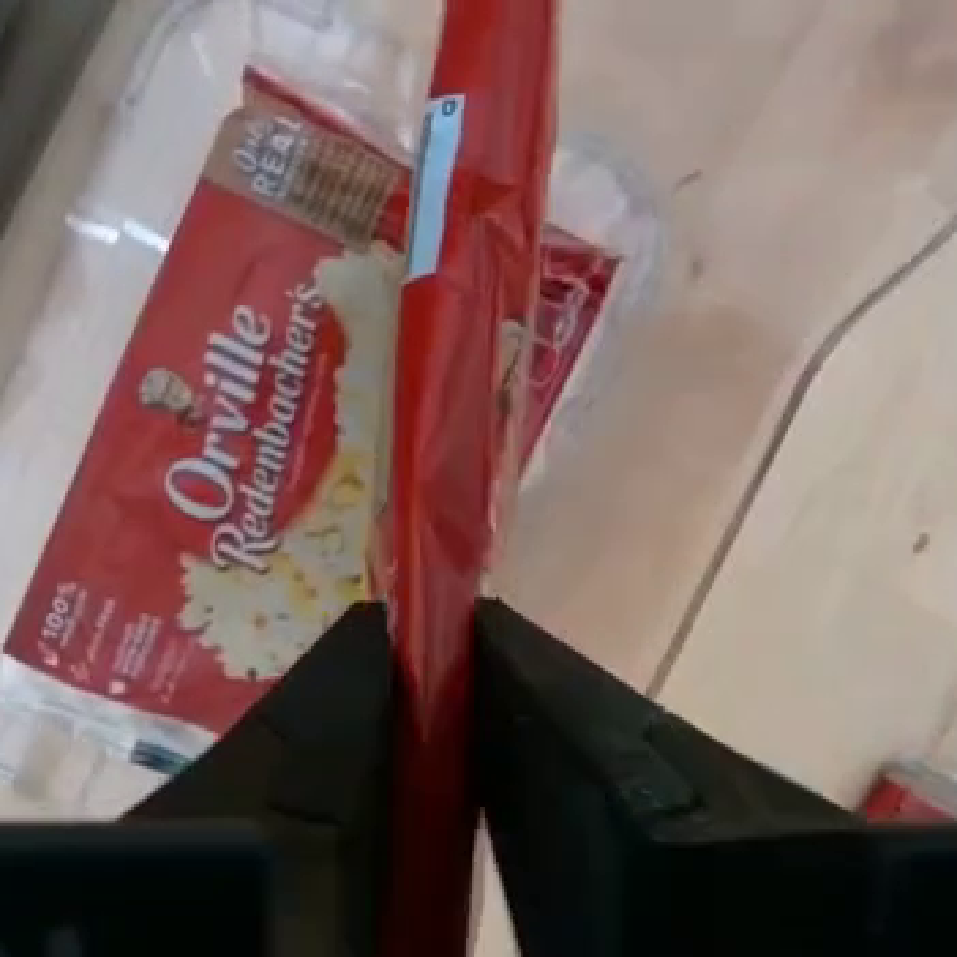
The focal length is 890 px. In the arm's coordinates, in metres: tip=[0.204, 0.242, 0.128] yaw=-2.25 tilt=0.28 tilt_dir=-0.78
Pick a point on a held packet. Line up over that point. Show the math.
Held packet: at (467, 383)
Spot straight below the gripper: (432, 653)
Gap right in the image: about 0.003 m
Gap up in the image: about 0.032 m
Image right, in the arm's axes = (cos(yaw), sin(yaw)) = (cos(-2.25), sin(-2.25)) = (-0.628, -0.778)
Image up, in the arm's axes = (-sin(yaw), cos(yaw)) = (0.778, -0.628)
Move = gap right * image right + gap up * image up = 0.003 * (-0.628, -0.778) + 0.032 * (0.778, -0.628) = (0.023, -0.022) m
Goal = tip + move = (0.204, 0.242) + (0.023, -0.022) = (0.227, 0.220) m
Length of the move = sqrt(0.023^2 + (-0.022)^2) = 0.032 m
Lined up before moving (within 0.02 m)? 0.032 >= 0.02, so no
